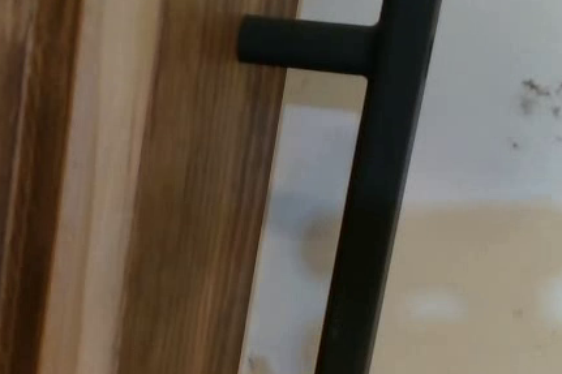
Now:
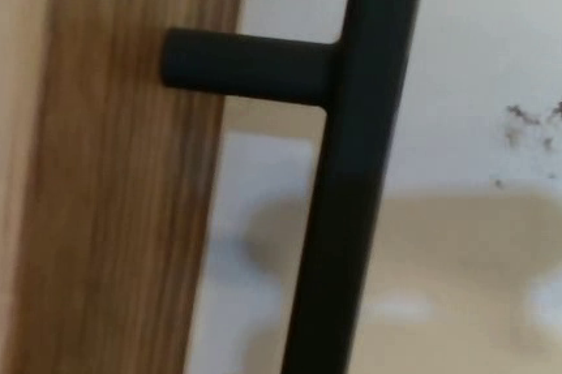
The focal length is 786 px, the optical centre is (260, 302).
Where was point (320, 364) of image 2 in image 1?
[360, 283]
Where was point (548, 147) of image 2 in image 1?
[557, 115]
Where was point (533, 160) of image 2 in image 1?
[544, 126]
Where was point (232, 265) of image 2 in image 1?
[288, 217]
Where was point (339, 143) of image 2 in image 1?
[377, 106]
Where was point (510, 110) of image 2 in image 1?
[525, 83]
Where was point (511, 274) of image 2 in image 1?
[525, 222]
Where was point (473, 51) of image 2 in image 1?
[495, 34]
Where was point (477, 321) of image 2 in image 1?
[495, 262]
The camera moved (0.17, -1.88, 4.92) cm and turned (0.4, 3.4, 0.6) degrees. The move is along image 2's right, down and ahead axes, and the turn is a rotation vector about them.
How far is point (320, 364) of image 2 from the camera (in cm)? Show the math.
In image 1: (360, 283)
Lens distortion: small
Corrected for the turn = (360, 283) rotated by (-0.4, -3.4, -0.6) degrees = (313, 288)
Parallax in y = 288 - 364 = -76 px
Pixels from centre = 288 - 302 = -14 px
Depth = (focal length * move down - pixels from centre * move ahead) / parallax = (786 * (-1.88) - (-14) * 4.92) / (-76) = (-1477.68 - (-68.88)) / (-76) = -1408.8 / (-76) = 18.5 cm
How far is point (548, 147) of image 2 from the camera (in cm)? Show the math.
In image 1: (557, 115)
Lens distortion: small
Corrected for the turn = (557, 115) rotated by (-0.4, -3.4, -0.6) degrees = (502, 122)
Parallax in x = 502 - 548 = -46 px
Pixels from centre = 502 - 260 = 242 px
Depth = (focal length * move right - pixels from centre * move ahead) / parallax = (786 * 0.17 - 242 * 4.92) / (-46) = (133.62 - 1190.64) / (-46) = -1057.02 / (-46) = 23.0 cm
